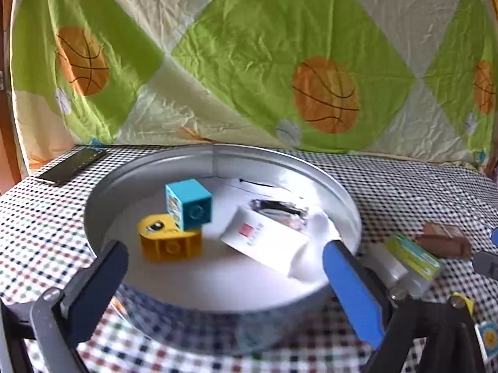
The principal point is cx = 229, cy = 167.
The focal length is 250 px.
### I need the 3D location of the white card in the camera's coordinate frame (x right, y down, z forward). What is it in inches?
(1.5, 2.5, 8.2)

